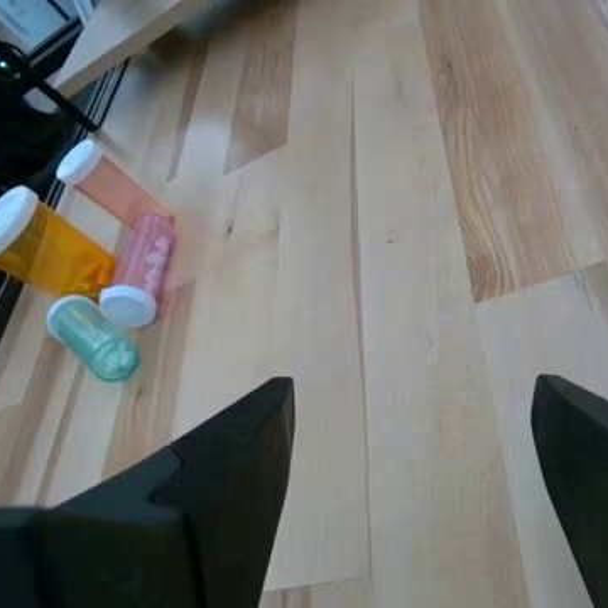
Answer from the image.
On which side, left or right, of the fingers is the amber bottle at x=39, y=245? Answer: left
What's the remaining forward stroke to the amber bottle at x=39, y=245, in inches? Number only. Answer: 7.1
